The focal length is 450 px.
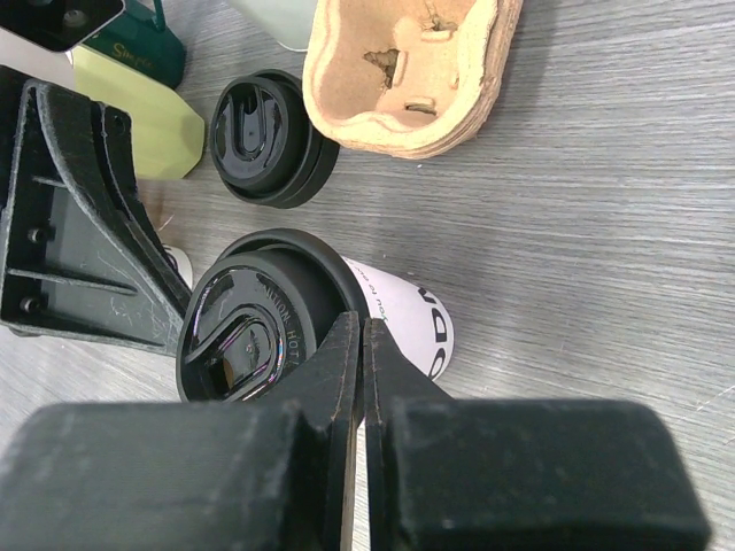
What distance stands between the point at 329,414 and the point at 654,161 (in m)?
0.202

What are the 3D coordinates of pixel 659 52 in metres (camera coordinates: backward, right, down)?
(-0.205, 0.134, -0.103)

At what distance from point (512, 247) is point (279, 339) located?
0.461 ft

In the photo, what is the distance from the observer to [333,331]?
0.415ft

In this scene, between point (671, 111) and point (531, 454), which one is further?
point (671, 111)

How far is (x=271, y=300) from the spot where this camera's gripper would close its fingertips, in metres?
0.032

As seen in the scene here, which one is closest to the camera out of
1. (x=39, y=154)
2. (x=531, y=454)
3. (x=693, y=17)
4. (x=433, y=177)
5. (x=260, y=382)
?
(x=531, y=454)

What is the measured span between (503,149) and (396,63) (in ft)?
0.266

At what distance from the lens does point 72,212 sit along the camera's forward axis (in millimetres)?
186

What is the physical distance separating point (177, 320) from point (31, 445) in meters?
0.162

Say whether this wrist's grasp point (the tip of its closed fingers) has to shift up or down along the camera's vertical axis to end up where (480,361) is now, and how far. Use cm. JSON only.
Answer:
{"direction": "down", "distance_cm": 2.8}

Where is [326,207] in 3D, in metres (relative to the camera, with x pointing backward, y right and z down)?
(-0.306, -0.029, -0.046)

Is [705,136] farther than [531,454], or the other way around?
[705,136]

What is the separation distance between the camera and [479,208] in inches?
9.72

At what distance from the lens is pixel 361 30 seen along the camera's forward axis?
0.243 metres

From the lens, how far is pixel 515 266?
23.4 cm

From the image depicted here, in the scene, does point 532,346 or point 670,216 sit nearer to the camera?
point 670,216

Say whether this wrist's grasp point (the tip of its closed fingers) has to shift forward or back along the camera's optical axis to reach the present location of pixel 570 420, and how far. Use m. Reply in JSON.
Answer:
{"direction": "back", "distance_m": 0.116}

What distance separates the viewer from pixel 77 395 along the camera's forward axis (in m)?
0.471

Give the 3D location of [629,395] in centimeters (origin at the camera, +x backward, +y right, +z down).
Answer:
(-20.1, 11.7, 5.4)

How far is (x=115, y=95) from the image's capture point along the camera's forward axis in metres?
0.307

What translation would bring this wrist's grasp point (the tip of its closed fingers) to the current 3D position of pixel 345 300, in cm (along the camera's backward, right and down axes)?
(-0.3, -0.5, -0.9)

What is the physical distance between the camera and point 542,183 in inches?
9.03

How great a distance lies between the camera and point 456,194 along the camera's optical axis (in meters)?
0.255

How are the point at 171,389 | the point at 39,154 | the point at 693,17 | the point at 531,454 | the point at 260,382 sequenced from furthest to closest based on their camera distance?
the point at 171,389 > the point at 693,17 > the point at 39,154 > the point at 260,382 > the point at 531,454

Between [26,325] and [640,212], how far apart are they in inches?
10.60

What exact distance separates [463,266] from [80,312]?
0.186 m
